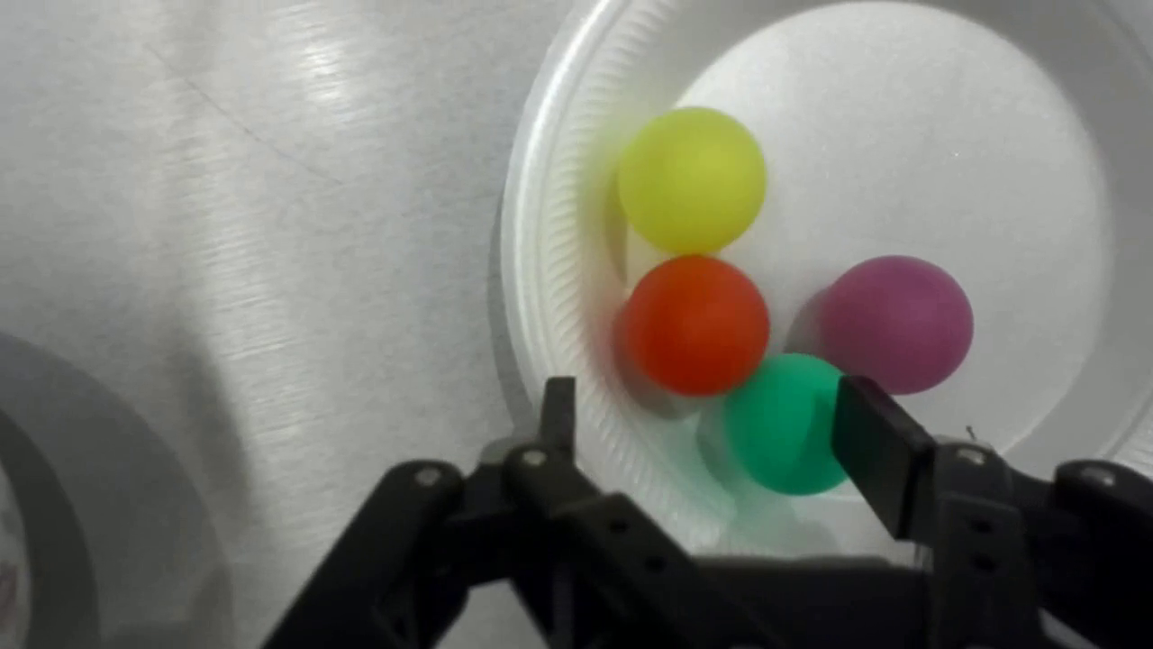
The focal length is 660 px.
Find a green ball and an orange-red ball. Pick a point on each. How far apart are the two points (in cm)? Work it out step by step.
Green ball: pixel (782, 425), depth ≈ 16.7 cm
Orange-red ball: pixel (698, 327), depth ≈ 16.5 cm
Offset in the image plane ≈ 3.3 cm
Depth offset = 16.7 - 16.5 = 0.2 cm
Total distance = √(offset in the image plane² + depth offset²) = √(3.3² + 0.2²) = 3.3 cm
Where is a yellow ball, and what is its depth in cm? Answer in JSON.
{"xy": [693, 180], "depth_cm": 16.5}
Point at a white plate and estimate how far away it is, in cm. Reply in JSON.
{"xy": [955, 135], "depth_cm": 20.1}
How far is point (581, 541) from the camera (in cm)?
9.2
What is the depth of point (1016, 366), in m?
0.206
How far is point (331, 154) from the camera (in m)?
0.193
